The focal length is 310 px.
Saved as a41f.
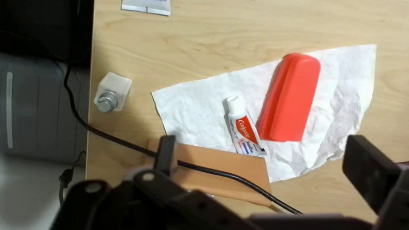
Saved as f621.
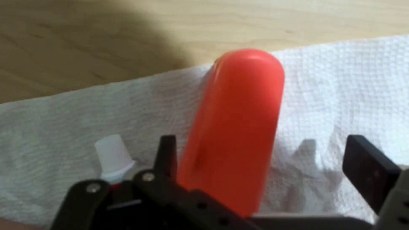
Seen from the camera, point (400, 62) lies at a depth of 0.187 meters.
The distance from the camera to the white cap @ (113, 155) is 0.192 meters.
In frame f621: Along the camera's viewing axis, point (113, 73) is 0.192 meters out.
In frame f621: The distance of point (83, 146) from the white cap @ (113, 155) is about 0.026 meters.
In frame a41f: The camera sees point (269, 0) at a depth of 0.364 meters.
